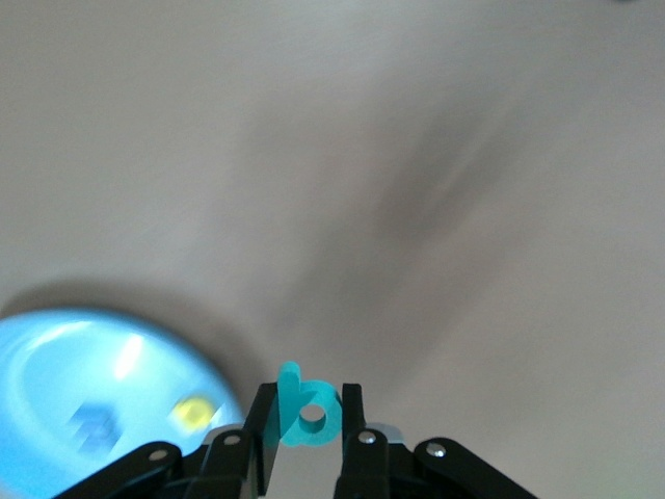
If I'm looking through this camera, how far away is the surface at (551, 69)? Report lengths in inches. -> about 7.4 inches
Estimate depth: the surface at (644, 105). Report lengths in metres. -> about 0.194 metres
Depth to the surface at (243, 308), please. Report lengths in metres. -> about 0.249 metres
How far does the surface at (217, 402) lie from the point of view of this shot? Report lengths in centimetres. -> about 27.3 centimetres
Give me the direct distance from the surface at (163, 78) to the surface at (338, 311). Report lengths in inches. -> about 6.2 inches
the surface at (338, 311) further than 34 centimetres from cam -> no
